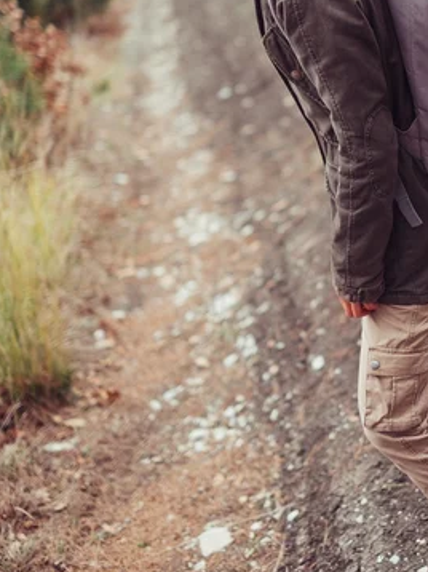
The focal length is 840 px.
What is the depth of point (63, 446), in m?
3.627
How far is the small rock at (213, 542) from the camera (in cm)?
304.0
